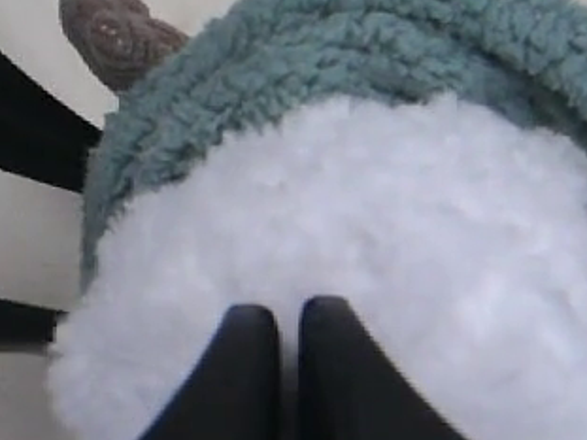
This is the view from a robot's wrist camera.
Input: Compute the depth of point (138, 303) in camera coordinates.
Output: about 144 millimeters
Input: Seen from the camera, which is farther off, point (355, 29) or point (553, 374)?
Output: point (355, 29)
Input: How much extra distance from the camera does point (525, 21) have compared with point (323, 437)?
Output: about 69 millimeters
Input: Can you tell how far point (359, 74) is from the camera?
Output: about 160 millimeters
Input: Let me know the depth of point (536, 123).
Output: about 164 millimeters
